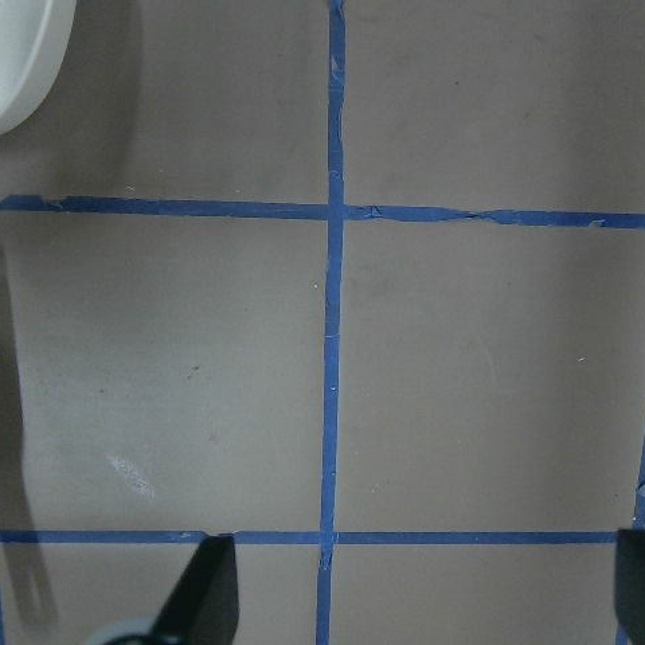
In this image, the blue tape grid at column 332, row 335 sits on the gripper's left.
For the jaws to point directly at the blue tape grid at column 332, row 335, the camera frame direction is up.
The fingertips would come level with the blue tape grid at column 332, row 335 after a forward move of 28 cm.
